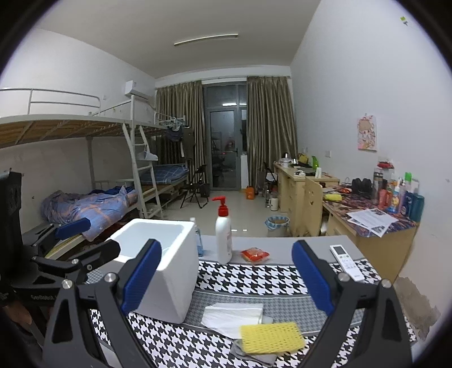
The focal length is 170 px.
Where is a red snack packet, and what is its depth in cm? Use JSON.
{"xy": [254, 255], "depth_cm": 47.8}
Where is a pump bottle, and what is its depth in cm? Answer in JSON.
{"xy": [223, 238], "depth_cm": 45.2}
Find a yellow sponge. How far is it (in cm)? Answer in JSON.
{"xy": [271, 338], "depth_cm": 20.6}
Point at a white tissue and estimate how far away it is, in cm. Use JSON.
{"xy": [232, 316], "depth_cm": 26.9}
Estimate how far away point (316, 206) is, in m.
1.075
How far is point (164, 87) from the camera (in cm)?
359.8
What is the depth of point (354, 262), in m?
0.375
